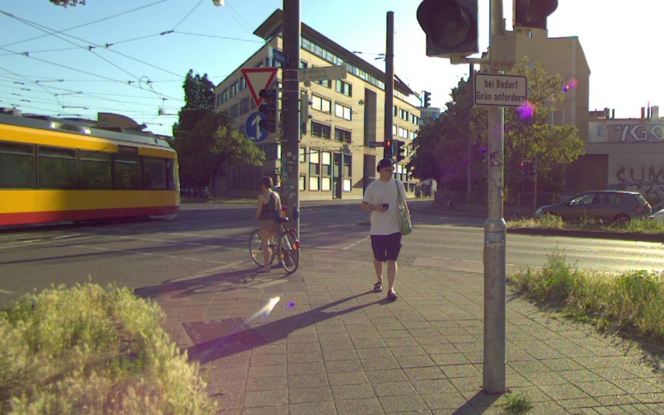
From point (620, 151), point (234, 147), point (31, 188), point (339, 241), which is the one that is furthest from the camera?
point (234, 147)

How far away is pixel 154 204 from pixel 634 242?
18572mm

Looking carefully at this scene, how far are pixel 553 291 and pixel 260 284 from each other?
4.08 meters

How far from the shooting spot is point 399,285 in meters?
8.17

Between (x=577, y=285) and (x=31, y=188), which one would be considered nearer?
(x=577, y=285)

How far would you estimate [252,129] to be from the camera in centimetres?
1138

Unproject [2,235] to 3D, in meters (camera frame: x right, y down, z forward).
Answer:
(-7.89, 0.63, 15.46)

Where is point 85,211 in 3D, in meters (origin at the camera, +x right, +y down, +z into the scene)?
(-8.10, 0.10, 20.77)

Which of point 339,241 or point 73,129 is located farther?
point 73,129

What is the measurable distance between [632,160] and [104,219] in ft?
114

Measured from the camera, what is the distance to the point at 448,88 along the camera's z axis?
158 feet

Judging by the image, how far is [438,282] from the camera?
837 cm

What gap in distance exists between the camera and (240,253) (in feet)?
39.9

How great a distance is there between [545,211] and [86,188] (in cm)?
1530

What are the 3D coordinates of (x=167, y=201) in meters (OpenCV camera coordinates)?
(-6.83, -0.26, 25.81)

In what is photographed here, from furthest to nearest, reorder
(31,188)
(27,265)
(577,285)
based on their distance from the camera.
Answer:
(31,188)
(27,265)
(577,285)

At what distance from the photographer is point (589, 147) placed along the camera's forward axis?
4045 centimetres

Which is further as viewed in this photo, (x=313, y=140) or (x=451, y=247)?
(x=313, y=140)

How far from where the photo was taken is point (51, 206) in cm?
1940

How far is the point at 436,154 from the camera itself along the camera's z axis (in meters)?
44.2

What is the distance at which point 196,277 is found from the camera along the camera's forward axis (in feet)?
29.9

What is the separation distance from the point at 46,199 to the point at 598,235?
1654 cm

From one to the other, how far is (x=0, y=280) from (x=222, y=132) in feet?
179
